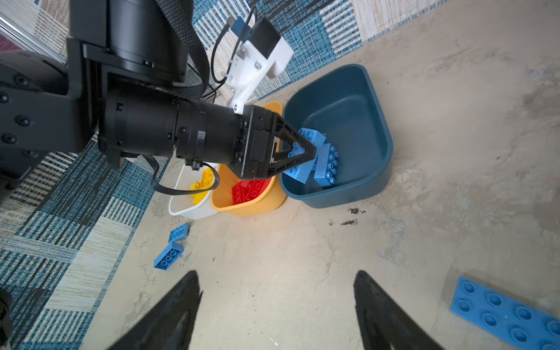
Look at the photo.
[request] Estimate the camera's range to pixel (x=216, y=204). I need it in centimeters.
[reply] 39.7 centimeters
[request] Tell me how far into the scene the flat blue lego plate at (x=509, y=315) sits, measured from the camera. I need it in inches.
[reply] 6.4 inches
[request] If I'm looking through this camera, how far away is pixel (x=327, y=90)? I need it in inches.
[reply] 16.0 inches
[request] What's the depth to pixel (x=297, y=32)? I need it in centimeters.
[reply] 51.0 centimeters
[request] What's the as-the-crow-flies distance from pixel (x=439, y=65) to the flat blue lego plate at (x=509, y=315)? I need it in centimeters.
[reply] 34.2 centimeters
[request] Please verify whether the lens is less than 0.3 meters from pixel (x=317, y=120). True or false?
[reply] false
